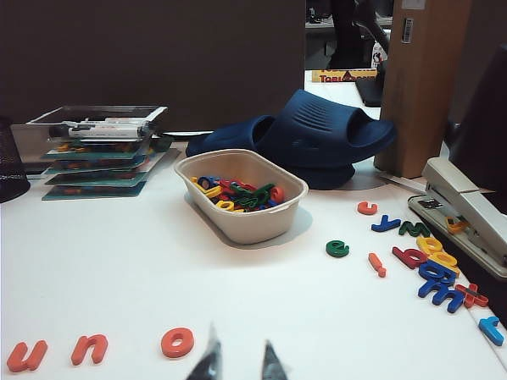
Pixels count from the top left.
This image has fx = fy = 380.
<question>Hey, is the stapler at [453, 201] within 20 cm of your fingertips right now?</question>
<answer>no</answer>
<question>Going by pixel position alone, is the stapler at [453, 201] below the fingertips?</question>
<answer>no</answer>
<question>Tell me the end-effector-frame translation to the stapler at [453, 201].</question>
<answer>19.1 cm right, then 13.3 cm down, then 29.4 cm forward</answer>
